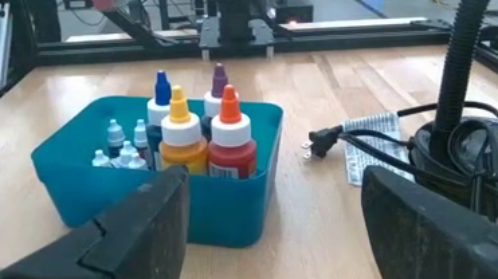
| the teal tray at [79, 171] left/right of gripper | left |
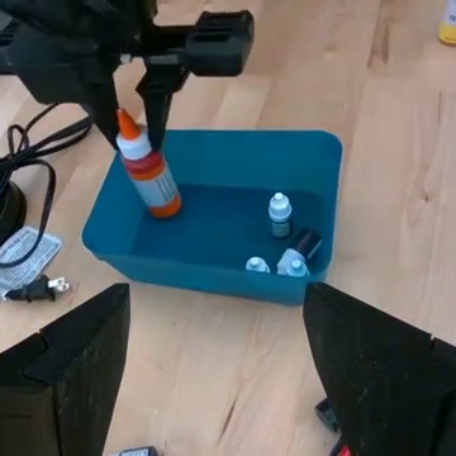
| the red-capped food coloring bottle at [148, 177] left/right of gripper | left |
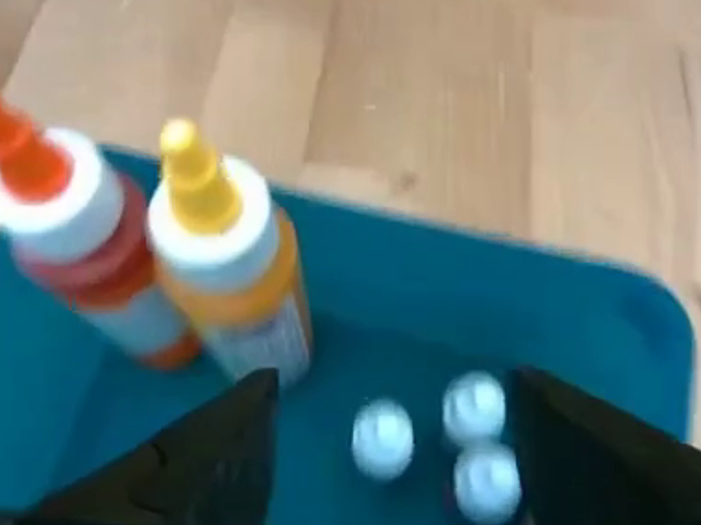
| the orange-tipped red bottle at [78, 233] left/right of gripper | left |
